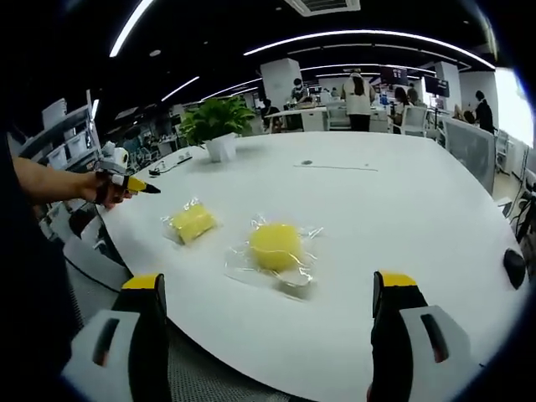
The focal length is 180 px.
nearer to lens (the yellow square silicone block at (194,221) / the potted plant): the yellow square silicone block
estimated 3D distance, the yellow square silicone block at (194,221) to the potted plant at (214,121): 51.2cm
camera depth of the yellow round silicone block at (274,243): 25.9cm
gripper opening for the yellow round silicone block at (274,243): 7.6cm
